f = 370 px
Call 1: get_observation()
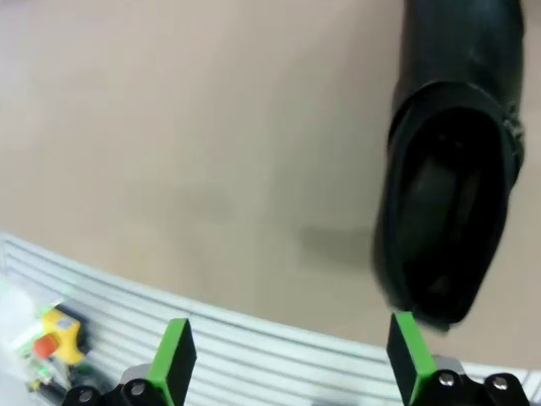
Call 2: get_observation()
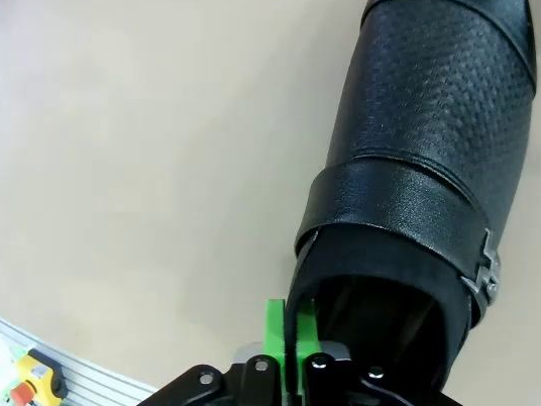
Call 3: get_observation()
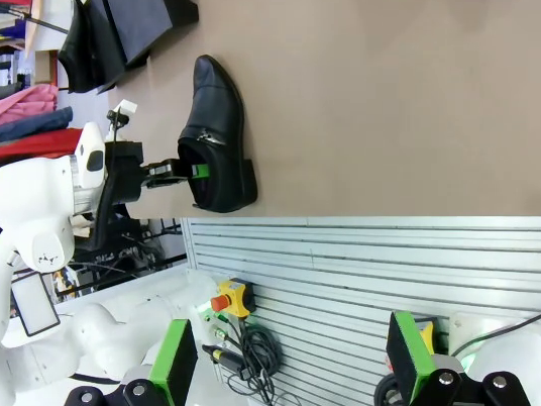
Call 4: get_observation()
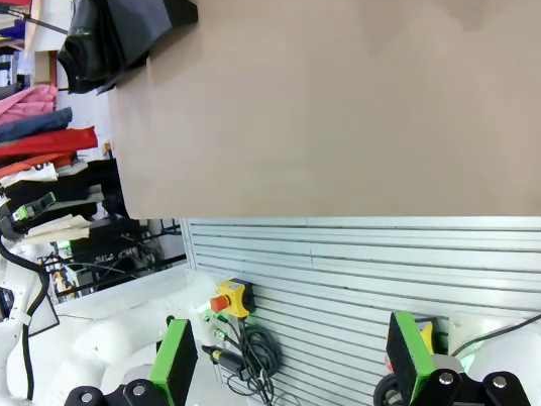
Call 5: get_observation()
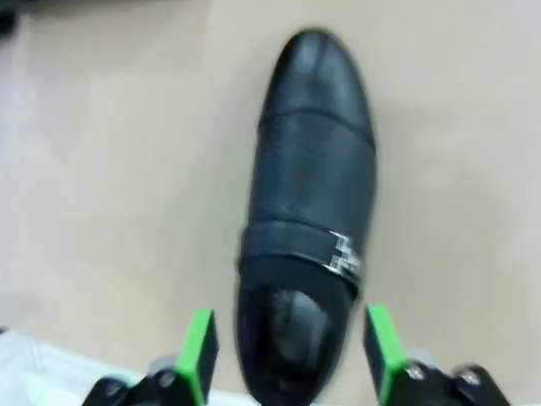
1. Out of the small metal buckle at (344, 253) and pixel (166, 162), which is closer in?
The small metal buckle at (344, 253)
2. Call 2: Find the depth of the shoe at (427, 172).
0.104 metres
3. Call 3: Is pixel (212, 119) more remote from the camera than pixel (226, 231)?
No
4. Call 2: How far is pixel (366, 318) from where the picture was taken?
0.133 metres
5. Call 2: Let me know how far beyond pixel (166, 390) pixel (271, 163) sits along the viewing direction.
0.106 metres
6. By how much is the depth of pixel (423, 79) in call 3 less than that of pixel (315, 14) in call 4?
0.083 metres
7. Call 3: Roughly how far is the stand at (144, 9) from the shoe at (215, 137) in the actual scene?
0.330 metres
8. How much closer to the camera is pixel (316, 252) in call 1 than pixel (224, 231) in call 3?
0.666 metres
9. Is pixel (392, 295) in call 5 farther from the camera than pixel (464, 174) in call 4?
No
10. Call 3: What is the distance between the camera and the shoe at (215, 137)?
0.553 metres
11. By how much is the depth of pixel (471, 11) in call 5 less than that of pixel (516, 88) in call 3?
0.057 metres
